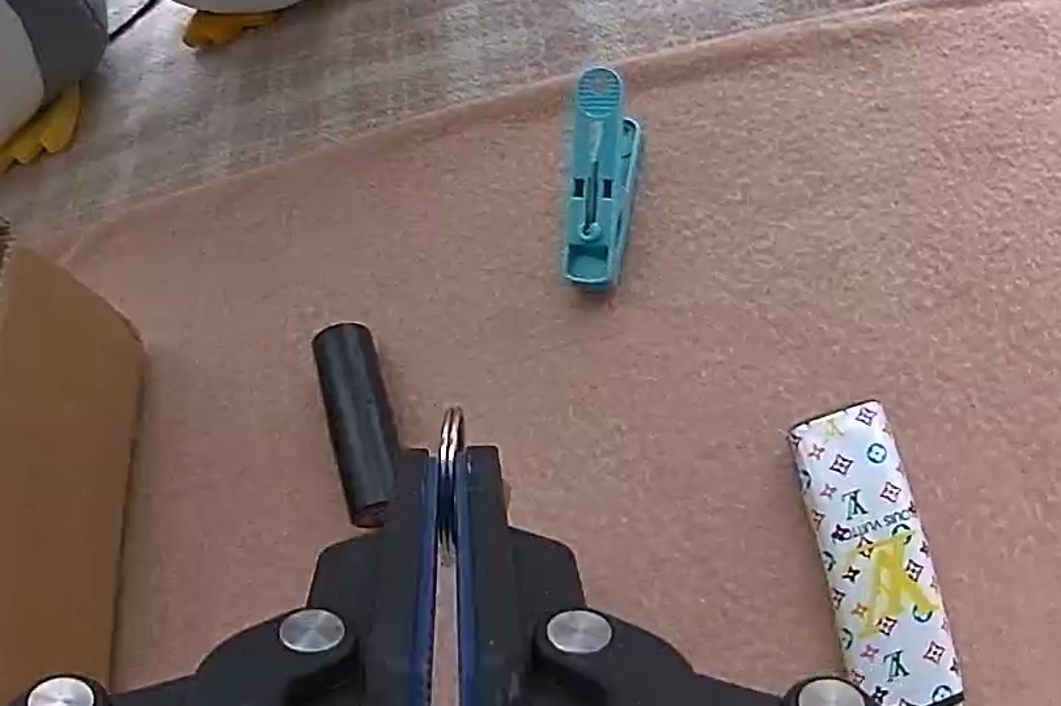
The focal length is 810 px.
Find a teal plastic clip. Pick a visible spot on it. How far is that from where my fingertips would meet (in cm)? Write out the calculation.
Where the fingertips would meet: pixel (451, 484), depth ≈ 12.9 cm
Teal plastic clip: pixel (605, 136), depth ≈ 20.1 cm
Forward = object depth − fingertip depth = 20.1 − 12.9 = 7.2 cm
Right of the fingertips ≈ 4.0 cm
Down from the fingertips ≈ -6.8 cm
Total distance = √(forward² + right² + down²) = √(7.2² + 4.0² + (-6.8)²) = 10.7 cm
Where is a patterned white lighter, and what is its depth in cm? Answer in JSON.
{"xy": [887, 613], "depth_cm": 13.1}
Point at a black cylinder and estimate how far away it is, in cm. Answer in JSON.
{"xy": [349, 371], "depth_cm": 20.3}
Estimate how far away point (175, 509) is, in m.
0.216
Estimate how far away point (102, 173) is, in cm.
31.6
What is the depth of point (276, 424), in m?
0.219
